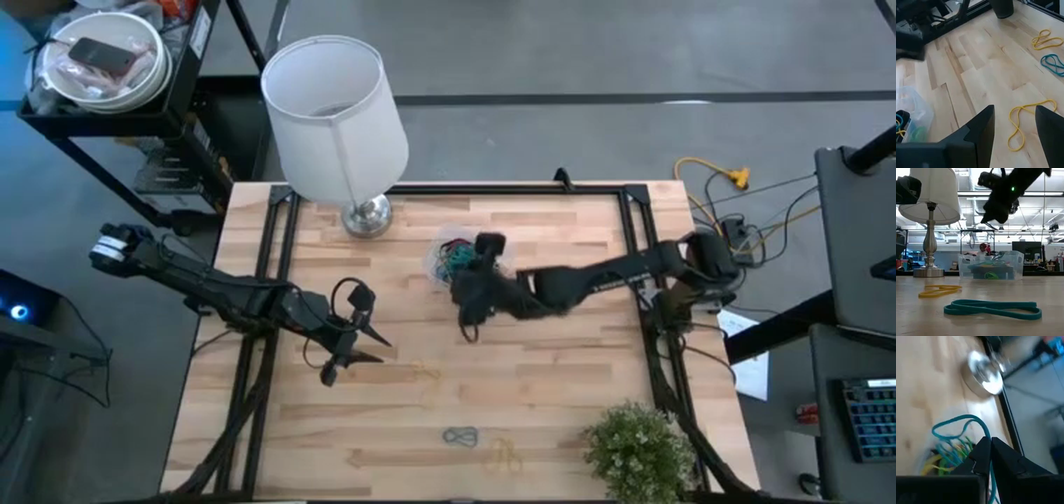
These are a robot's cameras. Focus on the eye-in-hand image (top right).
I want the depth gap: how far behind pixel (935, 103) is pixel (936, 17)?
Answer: In this image, pixel (936, 17) is behind pixel (935, 103) by roughly 9.7 inches.
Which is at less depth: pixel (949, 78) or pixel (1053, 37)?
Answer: Weighing pixel (949, 78) against pixel (1053, 37) for camera distance, the nearer is pixel (1053, 37).
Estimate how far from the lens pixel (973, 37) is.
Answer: From the lens, pixel (973, 37) is about 20.4 inches away.
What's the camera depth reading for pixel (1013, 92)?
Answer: Pixel (1013, 92) sits 12.3 inches from the camera.
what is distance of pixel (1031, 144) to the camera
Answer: Looking through the camera, pixel (1031, 144) is about 9.2 inches away.
